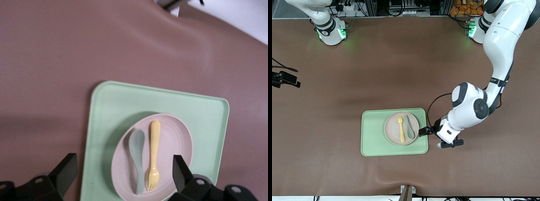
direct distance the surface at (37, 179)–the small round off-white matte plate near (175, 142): 29.9 cm.
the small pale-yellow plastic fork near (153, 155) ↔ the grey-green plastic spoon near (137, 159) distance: 3.4 cm.
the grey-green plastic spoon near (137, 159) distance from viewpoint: 32.5 cm.
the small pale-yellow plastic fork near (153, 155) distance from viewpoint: 33.2 cm.
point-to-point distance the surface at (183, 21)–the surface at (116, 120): 26.0 cm.
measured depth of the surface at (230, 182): 48.6 cm.
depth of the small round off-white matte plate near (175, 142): 35.9 cm.
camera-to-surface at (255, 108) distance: 51.1 cm.
